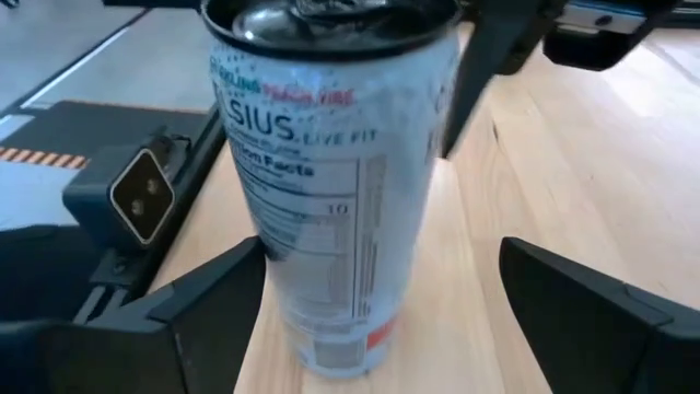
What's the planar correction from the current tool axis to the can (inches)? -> You'd go 0.5in to the left and 2.0in up.
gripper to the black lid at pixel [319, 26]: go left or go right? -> Pretty sure it's left.
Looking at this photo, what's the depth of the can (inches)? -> 2.5in or so.
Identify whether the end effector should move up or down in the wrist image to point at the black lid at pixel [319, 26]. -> Nudge it up.
